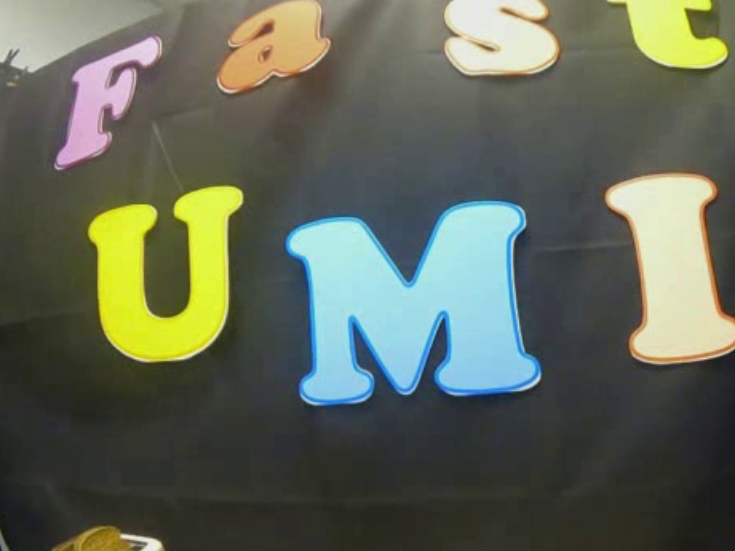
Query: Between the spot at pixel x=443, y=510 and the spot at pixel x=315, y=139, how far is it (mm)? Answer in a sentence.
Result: They're about 685 mm apart.
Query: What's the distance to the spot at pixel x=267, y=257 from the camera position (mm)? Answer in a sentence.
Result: The spot at pixel x=267, y=257 sits about 801 mm away.
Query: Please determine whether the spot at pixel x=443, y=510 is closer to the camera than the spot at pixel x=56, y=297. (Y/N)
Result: Y
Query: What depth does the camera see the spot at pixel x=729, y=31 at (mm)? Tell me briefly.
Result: Maybe 700 mm.
